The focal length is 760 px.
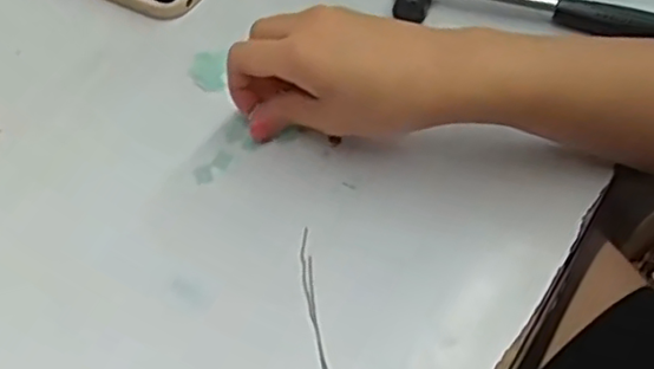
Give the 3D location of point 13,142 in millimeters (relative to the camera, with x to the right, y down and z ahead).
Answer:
(-181, -24, 442)

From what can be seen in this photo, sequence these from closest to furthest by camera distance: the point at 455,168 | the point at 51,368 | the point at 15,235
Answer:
the point at 51,368 < the point at 15,235 < the point at 455,168

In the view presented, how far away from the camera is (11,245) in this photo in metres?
0.40

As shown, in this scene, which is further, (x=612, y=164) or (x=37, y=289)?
(x=612, y=164)

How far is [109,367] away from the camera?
369mm

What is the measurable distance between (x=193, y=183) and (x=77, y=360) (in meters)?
0.12

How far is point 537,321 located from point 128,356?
20.5cm

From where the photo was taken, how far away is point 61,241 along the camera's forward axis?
396 mm

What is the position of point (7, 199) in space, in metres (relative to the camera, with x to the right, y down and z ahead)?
(-0.173, 0.008, 0.413)

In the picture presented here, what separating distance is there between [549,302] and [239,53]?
210 millimetres

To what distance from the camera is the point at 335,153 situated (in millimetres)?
445

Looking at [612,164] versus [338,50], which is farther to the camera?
[612,164]

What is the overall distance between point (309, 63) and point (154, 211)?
4.63 inches

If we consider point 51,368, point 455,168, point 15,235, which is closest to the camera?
point 51,368

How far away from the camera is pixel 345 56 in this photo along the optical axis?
1.261ft

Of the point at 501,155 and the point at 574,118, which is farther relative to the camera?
the point at 501,155

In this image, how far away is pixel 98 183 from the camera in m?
0.42

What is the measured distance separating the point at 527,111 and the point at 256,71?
0.472 feet

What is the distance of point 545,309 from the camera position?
0.39 m

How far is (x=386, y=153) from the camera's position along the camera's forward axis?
441 millimetres

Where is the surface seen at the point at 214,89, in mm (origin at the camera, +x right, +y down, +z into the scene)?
(-70, -59, 475)

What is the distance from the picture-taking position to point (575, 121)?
0.40m
